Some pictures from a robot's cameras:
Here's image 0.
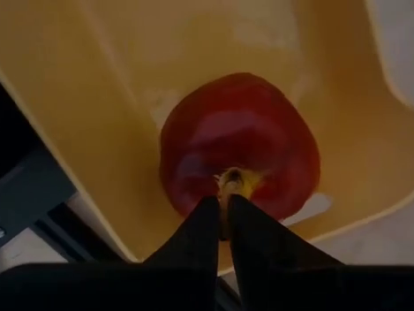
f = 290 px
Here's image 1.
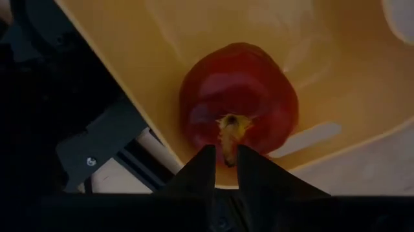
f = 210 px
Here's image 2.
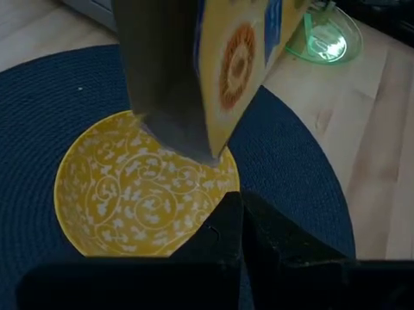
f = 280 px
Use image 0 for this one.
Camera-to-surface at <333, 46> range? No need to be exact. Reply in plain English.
The surface at <333, 46> sits about 164 mm away.
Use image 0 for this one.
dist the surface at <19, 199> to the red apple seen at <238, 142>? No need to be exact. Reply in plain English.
They're about 158 mm apart.
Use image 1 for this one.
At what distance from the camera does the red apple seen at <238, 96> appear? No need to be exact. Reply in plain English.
111 mm or so.
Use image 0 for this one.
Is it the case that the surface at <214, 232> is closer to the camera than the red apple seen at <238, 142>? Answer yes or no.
yes
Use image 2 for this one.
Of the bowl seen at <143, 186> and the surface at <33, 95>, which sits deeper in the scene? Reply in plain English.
Looks like the surface at <33, 95>.
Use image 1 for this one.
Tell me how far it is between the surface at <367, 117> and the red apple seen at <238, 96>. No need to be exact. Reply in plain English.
Best guess: 78 mm.
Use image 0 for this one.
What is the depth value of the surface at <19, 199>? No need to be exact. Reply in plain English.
Around 184 mm.
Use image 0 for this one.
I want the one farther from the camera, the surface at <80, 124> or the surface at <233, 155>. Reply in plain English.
The surface at <80, 124>, by depth.
